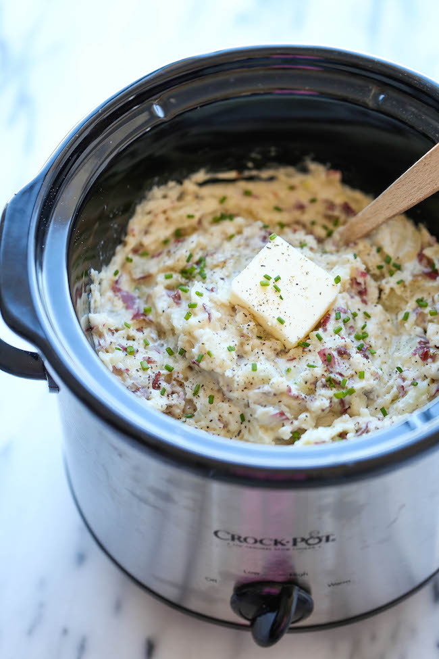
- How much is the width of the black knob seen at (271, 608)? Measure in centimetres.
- 3.9 cm.
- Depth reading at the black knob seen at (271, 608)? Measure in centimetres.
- 57.6 cm.
